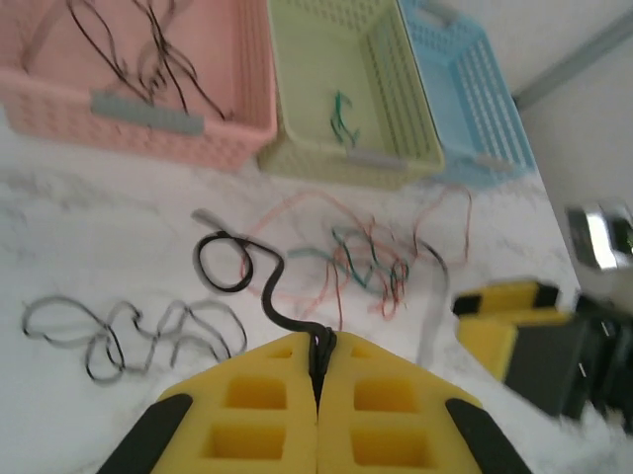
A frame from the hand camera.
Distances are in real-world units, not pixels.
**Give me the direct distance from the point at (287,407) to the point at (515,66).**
89.6 cm

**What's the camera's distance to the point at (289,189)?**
43.0 cm

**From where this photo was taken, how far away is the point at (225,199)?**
38.7 cm

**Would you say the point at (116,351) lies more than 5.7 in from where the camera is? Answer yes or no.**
yes

